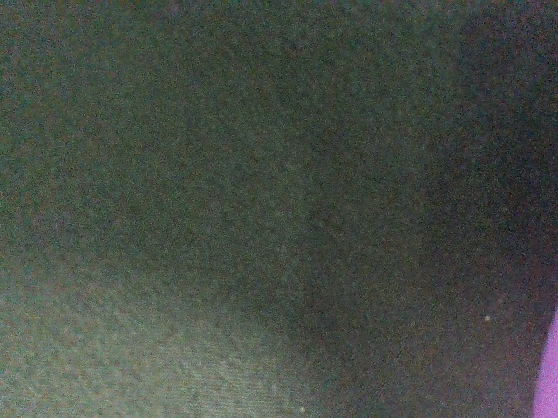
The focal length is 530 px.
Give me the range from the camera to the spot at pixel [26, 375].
4.1 in

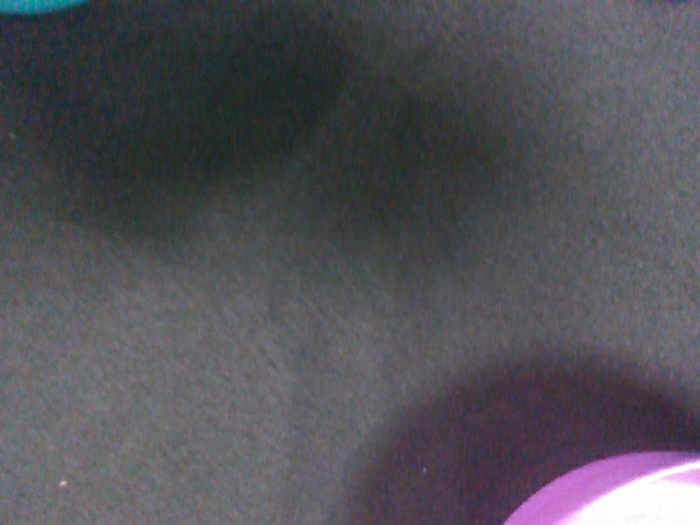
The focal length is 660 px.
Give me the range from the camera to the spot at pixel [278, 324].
6.9 in

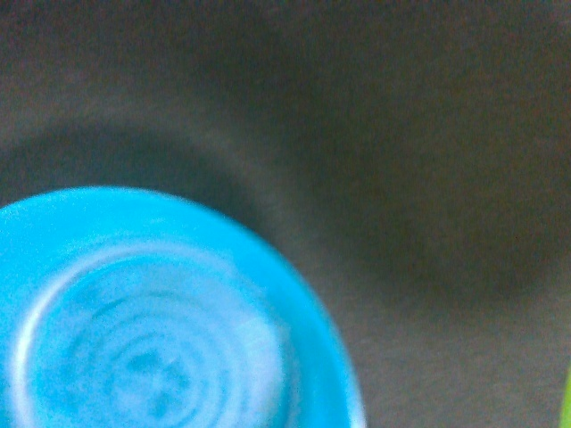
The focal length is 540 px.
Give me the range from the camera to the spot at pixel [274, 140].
6.9 in

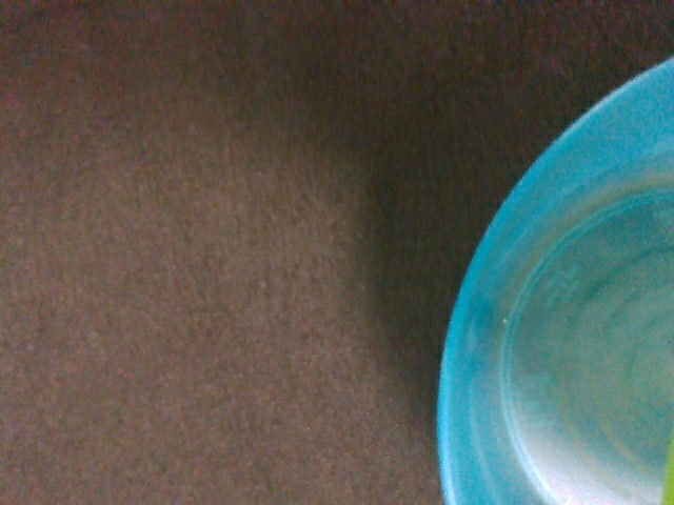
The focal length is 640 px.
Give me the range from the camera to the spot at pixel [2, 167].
5.7 in

